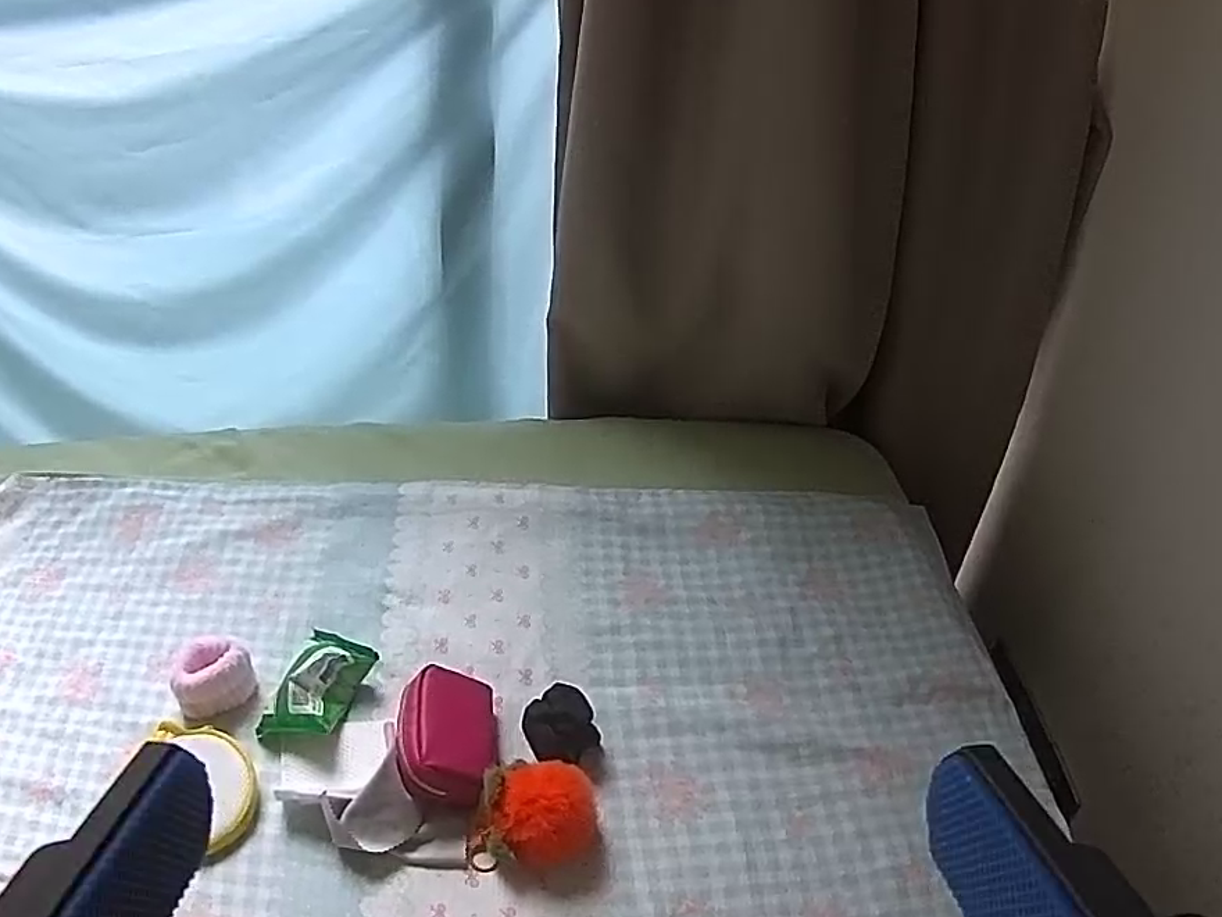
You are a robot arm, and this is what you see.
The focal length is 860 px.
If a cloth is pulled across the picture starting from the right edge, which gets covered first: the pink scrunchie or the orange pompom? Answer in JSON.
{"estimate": "the orange pompom"}
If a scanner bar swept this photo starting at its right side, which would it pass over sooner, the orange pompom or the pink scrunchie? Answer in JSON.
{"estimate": "the orange pompom"}
